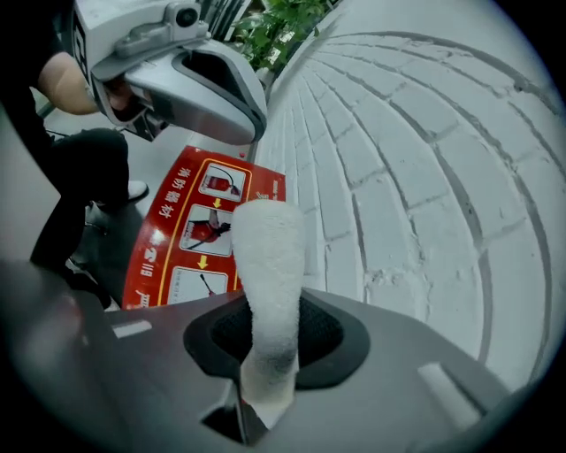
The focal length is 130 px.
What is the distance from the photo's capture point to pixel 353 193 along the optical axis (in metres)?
0.19

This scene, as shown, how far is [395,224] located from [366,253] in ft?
0.16

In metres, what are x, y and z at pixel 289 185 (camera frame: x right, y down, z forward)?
(0.021, -0.107, 0.375)

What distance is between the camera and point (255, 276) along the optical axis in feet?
0.25

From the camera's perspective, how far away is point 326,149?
261 mm

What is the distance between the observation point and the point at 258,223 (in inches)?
3.14

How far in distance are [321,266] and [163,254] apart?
0.743 feet

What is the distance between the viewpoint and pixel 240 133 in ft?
0.24

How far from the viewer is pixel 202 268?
143 millimetres

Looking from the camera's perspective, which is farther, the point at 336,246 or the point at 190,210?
the point at 336,246

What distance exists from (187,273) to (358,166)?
0.28m

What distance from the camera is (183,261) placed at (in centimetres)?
13.6

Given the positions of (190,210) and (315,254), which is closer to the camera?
(190,210)

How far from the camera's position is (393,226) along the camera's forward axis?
127 mm

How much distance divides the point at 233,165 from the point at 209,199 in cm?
8.0

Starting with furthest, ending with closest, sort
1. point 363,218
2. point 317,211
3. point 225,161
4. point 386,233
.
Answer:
1. point 317,211
2. point 225,161
3. point 363,218
4. point 386,233

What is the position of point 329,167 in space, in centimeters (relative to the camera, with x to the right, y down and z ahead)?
(9.4, -10.9, 24.5)

